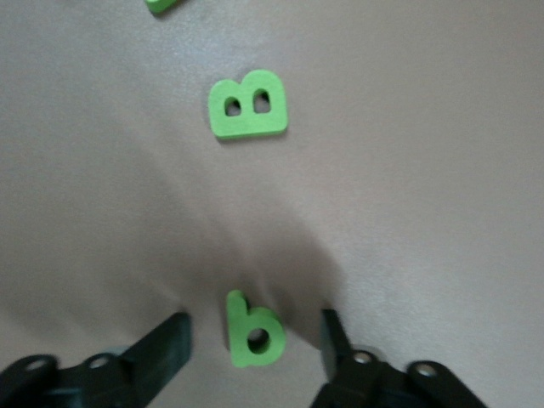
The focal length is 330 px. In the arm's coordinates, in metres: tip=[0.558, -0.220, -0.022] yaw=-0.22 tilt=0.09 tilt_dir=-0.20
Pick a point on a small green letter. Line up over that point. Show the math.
Small green letter: at (244, 320)
Going straight down, the gripper lands at: (254, 332)
Offset right in the picture ~ -0.004 m
Offset up in the picture ~ 0.015 m
Picture right, in the arm's axes = (cos(yaw), sin(yaw)) = (cos(-0.22), sin(-0.22)) = (0.976, -0.218)
Picture up, in the arm's axes = (-sin(yaw), cos(yaw)) = (0.218, 0.976)
Move = offset right * picture right + offset up * picture up = -0.004 * (0.976, -0.218) + 0.015 * (0.218, 0.976) = (-0.001, 0.016) m
New position = tip + move = (0.558, -0.220) + (-0.001, 0.016) = (0.557, -0.204) m
Length of the move = sqrt((-0.001)**2 + 0.016**2) = 0.016 m
Lined up to begin with (within 0.02 m)? 0.016 < 0.02, so yes
